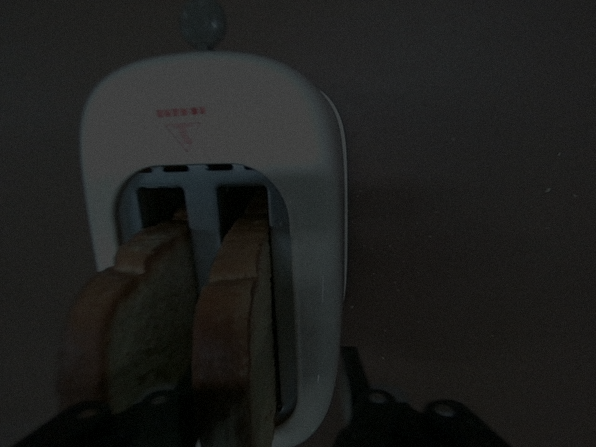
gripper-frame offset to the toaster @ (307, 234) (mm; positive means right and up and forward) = (13, 59, 9)
